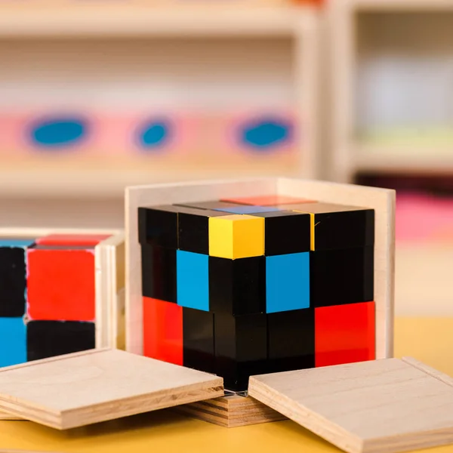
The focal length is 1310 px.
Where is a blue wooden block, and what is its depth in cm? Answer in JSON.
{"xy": [247, 209], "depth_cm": 76.7}
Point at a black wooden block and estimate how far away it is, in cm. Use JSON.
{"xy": [240, 348], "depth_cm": 72.5}
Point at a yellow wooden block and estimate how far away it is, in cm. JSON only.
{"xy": [236, 236], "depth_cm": 72.1}
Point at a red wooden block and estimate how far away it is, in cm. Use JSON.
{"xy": [266, 200], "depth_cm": 82.2}
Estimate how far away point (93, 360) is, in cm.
74.3
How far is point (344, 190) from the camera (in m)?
0.792
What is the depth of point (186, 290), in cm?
74.9
